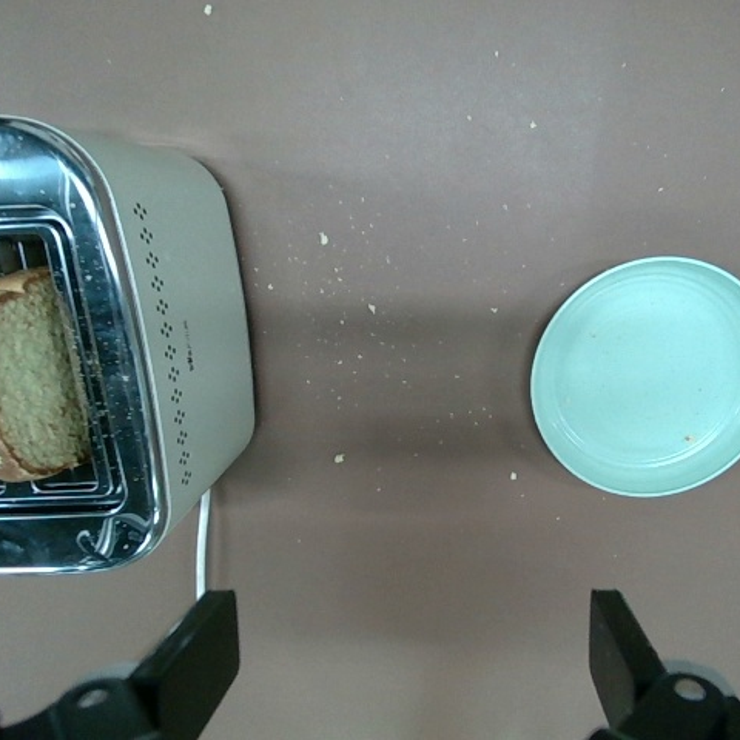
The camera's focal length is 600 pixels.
Prompt: Which side of the toaster do I put my fingers on to slide it closer to the gripper, left or right, in the camera view?
A) left
B) right
Response: A)

Prompt: Does a leftward nudge carry the toaster toward the centre or away from the centre of the image?
A) toward the centre
B) away from the centre
Response: B)

Prompt: For the blue plate located at (655,373) to come early in a sideways sweep across the picture, which side should the sweep start on, left or right?
A) left
B) right
Response: B)

